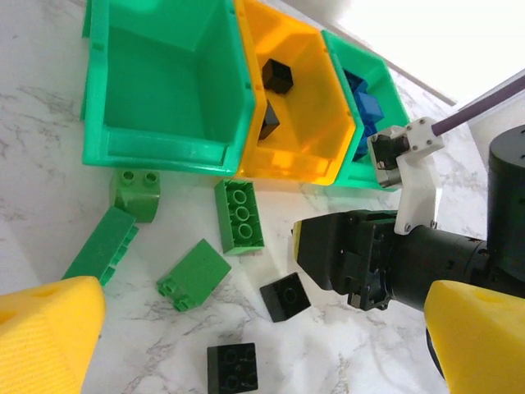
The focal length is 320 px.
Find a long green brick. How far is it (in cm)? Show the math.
Position in the image: (104, 248)
Edge pixels: (87, 240), (118, 261)
Size in the image = √((118 - 87)² + (261 - 240)²) = 37 px
Physical size ≈ 2.4 cm
Depth = focal length × physical size / size in the image = 320 × 2.4 / 37 = 20.8 cm
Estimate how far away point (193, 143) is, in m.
0.26
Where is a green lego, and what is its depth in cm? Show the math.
Position in the image: (190, 282)
Edge pixels: (172, 300), (219, 254)
Size in the image = √((219 - 172)² + (300 - 254)²) = 66 px
Physical size ≈ 4.7 cm
Depth = focal length × physical size / size in the image = 320 × 4.7 / 66 = 22.8 cm
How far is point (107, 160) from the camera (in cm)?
22.5
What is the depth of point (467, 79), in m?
0.73
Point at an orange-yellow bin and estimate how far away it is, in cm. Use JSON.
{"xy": [316, 112], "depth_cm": 37.1}
